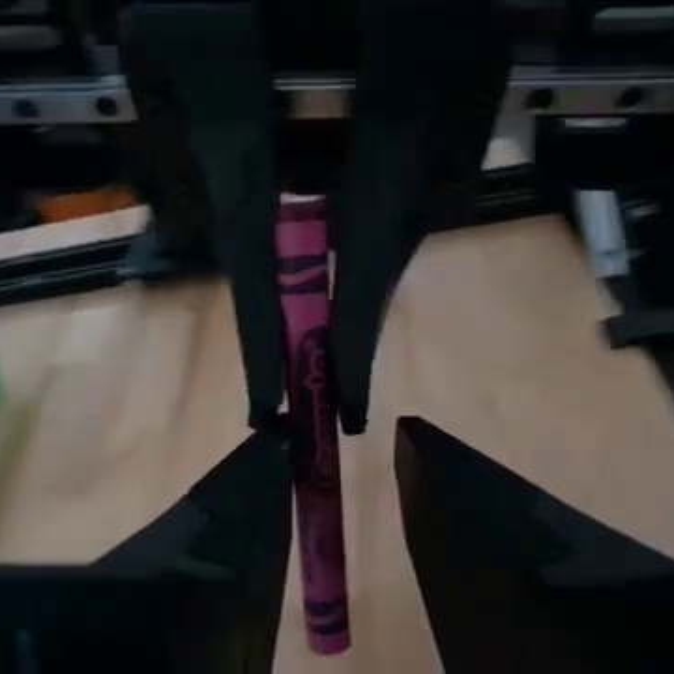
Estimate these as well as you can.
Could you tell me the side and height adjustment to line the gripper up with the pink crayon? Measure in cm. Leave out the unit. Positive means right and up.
[-1.0, 3.5]
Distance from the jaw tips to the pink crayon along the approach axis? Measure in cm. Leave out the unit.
1.8
